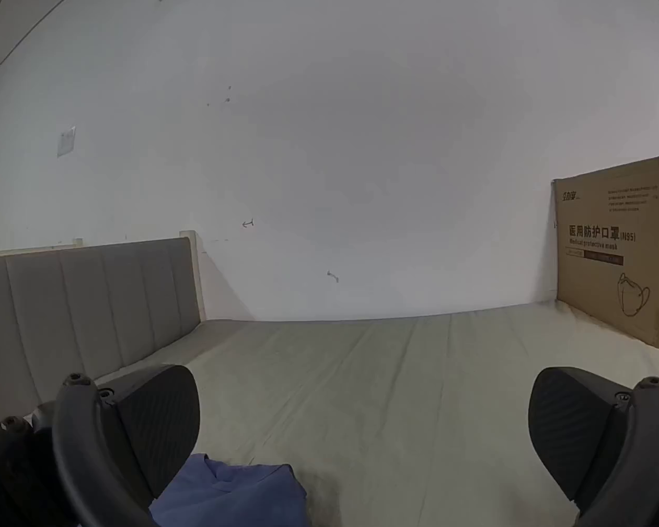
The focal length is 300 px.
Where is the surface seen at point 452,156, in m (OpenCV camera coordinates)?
(0.461, -0.399, 1.000)

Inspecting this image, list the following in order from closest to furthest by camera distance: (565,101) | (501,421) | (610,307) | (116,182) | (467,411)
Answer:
(501,421) < (467,411) < (610,307) < (565,101) < (116,182)

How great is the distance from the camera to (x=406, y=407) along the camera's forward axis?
533 mm

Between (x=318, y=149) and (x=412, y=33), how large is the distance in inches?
25.35

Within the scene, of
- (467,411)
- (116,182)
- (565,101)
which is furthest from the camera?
(116,182)

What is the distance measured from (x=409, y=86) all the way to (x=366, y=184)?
1.417 feet

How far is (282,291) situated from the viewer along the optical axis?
118.6 cm

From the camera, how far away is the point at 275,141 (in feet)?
3.63

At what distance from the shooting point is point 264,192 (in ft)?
3.75

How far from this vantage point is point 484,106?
3.087ft

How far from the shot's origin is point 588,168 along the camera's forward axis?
2.910 ft

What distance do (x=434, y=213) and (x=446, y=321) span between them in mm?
400

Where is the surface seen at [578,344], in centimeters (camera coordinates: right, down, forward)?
(64.8, 24.3, 58.9)

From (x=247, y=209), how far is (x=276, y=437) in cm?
89.7

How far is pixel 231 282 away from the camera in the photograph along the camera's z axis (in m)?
1.22

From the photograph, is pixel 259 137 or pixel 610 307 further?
pixel 259 137

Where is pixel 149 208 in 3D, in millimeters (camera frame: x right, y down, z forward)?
(-866, -235, 1248)

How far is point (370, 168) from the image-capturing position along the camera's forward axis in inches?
41.79

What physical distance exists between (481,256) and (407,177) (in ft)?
1.36

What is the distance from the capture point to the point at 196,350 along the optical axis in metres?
0.89

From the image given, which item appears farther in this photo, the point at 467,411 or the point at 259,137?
the point at 259,137

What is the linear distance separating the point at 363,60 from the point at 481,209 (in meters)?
0.76

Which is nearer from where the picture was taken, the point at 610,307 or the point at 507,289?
the point at 610,307
